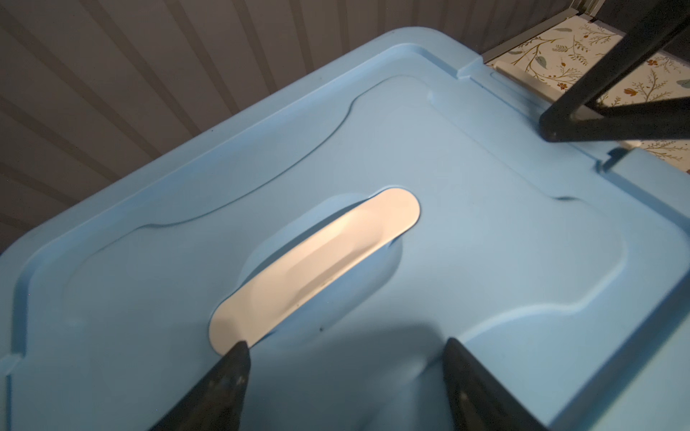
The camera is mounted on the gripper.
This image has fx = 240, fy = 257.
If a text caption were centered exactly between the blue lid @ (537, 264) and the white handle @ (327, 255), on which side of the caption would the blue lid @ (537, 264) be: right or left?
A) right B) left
A)
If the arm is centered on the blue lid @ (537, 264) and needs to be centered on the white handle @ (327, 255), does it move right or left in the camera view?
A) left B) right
A)
